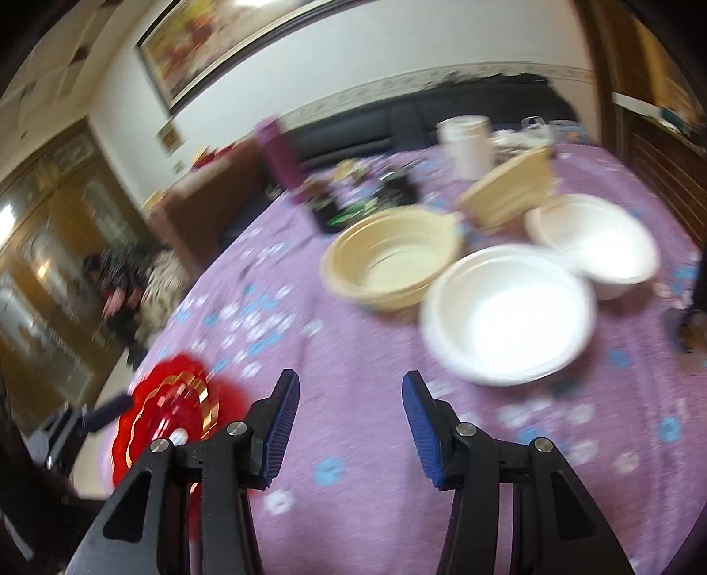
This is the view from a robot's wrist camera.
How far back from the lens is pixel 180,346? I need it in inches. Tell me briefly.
Somewhere near 14.3 in.
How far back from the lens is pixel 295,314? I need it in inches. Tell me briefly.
Somewhere near 13.0 in.
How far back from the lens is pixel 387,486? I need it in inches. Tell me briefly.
Somewhere near 6.4 in.
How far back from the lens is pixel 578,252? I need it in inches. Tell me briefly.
Somewhere near 8.9 in.
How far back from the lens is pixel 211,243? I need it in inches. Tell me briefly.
Somewhere near 54.6 in.
